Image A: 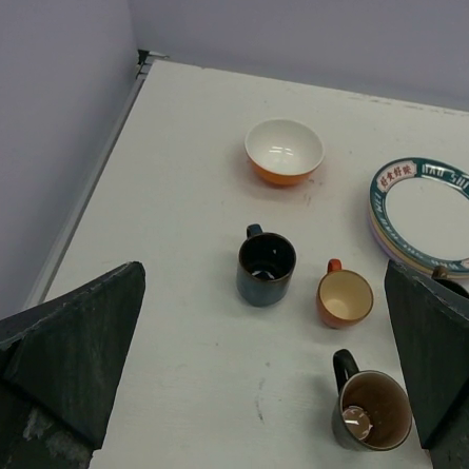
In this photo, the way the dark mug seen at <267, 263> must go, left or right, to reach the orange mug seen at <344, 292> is right.
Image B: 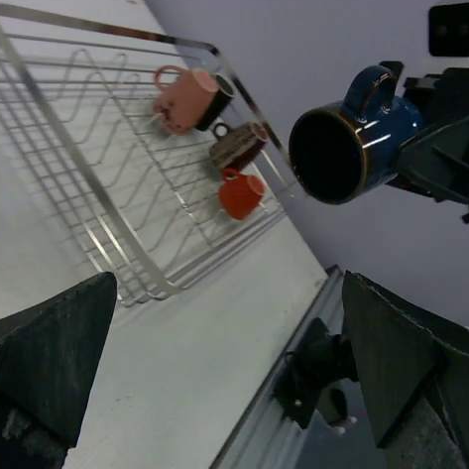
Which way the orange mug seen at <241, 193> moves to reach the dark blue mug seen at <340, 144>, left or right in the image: right.
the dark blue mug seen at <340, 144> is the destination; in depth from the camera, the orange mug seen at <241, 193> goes closer
